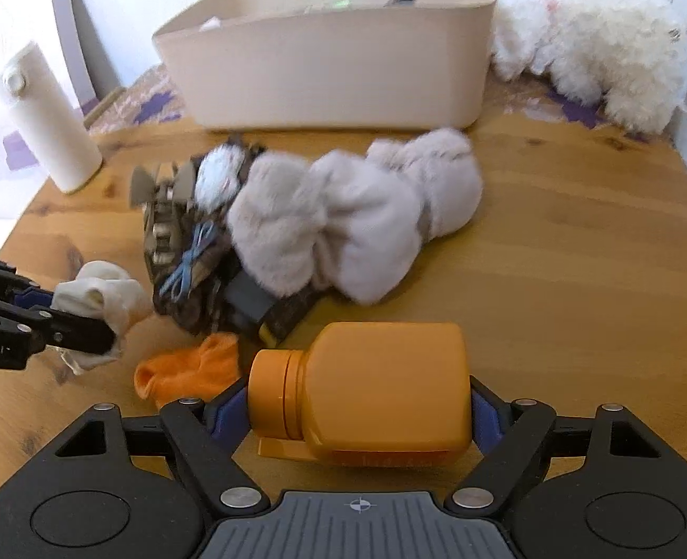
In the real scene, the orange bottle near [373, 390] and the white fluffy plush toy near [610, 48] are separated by thirty-six centimetres, point to point.
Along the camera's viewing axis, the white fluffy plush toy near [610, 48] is twenty-five centimetres out.
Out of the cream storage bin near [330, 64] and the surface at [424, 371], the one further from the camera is the cream storage bin near [330, 64].
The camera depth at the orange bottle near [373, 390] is eleven centimetres.
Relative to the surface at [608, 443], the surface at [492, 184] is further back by twenty centimetres.
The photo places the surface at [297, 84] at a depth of twenty-seven centimetres.
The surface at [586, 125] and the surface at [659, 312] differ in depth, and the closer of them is the surface at [659, 312].
